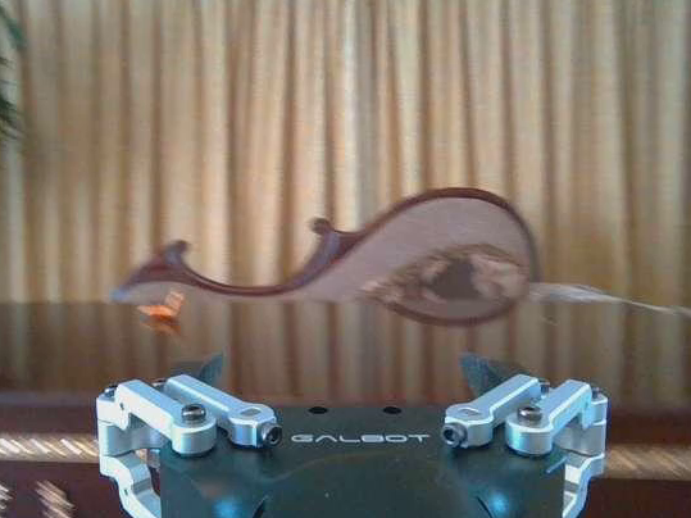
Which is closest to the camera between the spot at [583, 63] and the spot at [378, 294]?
the spot at [378, 294]
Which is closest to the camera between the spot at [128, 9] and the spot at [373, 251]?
the spot at [373, 251]
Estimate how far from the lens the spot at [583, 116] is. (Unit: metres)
2.44 metres
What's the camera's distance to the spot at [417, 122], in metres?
2.43 metres
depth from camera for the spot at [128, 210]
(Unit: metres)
2.47 metres
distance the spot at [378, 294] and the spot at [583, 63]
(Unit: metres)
1.66 metres
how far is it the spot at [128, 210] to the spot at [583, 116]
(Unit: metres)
2.28 metres
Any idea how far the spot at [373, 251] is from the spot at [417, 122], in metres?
0.87 metres
